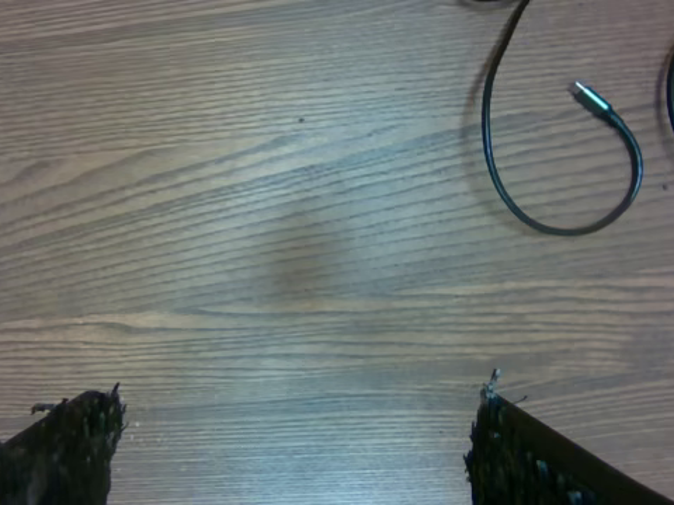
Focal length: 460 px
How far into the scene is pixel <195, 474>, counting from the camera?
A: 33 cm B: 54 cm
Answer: A
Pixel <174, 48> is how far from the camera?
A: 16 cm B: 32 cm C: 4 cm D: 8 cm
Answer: B
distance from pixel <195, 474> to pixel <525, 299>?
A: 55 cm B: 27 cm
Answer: B
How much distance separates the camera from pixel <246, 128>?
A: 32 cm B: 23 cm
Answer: A
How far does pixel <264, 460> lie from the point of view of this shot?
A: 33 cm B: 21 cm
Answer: A
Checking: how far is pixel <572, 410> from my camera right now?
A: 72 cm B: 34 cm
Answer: B
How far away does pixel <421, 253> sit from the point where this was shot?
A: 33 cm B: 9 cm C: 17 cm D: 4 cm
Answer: A
